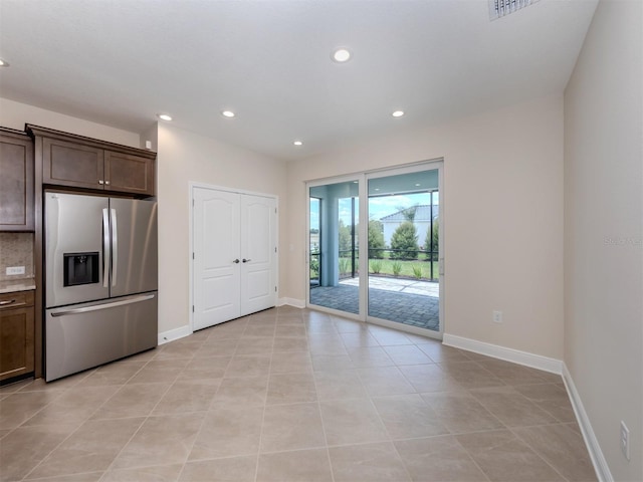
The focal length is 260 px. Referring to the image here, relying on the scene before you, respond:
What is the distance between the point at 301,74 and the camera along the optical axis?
232cm

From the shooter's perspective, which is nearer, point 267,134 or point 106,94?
point 106,94

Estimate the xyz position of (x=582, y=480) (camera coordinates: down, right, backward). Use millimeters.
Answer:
(1334, 1451, -1468)

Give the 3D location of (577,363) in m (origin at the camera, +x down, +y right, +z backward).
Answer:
(0.98, 2.05, -2.11)

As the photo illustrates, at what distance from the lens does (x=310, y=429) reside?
1.88 m

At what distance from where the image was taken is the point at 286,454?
1.67 m

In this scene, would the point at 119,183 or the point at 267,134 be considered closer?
the point at 119,183

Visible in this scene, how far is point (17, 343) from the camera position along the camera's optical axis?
245 centimetres

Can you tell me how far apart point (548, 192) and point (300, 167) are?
3639mm

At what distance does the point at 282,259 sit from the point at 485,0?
14.4ft

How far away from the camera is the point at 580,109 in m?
2.05

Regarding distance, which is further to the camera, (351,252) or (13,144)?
(351,252)

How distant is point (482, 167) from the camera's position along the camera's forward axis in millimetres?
3068

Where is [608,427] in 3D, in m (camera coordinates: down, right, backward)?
(1.04, 1.60, -1.47)

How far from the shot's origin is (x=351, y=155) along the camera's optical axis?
427 cm

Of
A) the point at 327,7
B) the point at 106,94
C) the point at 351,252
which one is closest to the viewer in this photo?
the point at 327,7

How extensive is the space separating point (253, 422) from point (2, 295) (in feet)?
8.34

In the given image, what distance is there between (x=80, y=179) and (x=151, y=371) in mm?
2134

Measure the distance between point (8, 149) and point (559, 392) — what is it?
5472mm

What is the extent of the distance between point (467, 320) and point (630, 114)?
2501mm

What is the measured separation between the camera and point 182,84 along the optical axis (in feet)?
8.18

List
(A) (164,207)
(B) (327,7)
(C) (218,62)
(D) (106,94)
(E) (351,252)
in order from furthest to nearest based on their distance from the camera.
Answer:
(E) (351,252), (A) (164,207), (D) (106,94), (C) (218,62), (B) (327,7)

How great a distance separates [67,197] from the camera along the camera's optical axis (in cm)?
258
